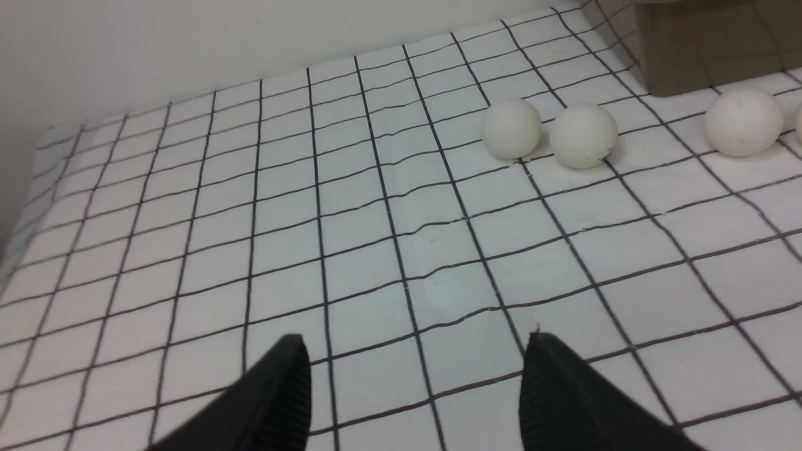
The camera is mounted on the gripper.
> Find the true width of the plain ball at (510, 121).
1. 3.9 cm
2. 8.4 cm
1
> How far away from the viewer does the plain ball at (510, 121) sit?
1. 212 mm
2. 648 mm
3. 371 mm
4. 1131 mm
3
